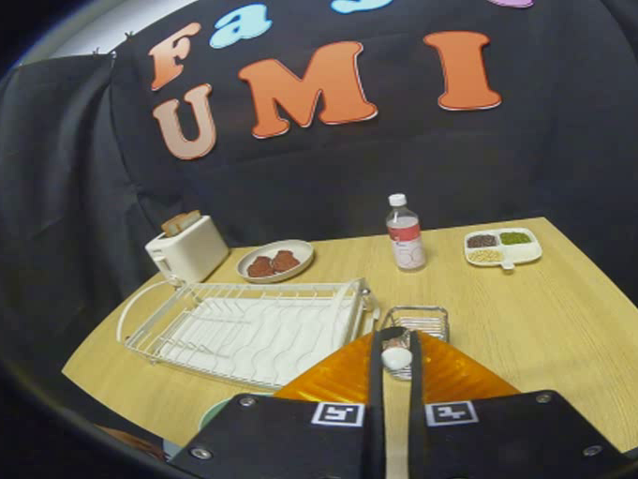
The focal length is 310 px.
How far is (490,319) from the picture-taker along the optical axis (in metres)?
0.40

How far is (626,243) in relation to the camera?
578mm

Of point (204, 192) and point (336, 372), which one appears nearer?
point (336, 372)

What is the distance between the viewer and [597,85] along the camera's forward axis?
0.42 meters

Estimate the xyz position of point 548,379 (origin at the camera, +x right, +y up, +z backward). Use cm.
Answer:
(26.1, -20.2, -25.5)

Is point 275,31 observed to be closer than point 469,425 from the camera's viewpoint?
No

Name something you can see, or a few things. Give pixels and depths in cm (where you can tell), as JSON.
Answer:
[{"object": "dish rack", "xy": [247, 330], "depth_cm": 52.9}, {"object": "small wire basket", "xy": [419, 320]}, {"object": "spoon", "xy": [396, 358]}, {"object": "bottle", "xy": [405, 233], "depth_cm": 54.9}]

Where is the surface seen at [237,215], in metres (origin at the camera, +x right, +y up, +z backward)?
(-0.263, 0.086, -0.955)

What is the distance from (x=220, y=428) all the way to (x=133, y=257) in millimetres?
1226

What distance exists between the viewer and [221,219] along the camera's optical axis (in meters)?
0.99

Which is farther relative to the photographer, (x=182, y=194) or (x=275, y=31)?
(x=182, y=194)

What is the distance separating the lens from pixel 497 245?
0.56 meters

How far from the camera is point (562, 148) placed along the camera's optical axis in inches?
21.69

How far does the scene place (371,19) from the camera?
0.54m

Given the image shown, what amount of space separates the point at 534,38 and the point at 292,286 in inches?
33.06

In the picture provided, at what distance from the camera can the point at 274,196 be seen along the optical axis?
2.881 ft

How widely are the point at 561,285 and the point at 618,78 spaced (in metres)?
0.66

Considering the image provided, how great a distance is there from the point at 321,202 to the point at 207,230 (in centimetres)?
32.8
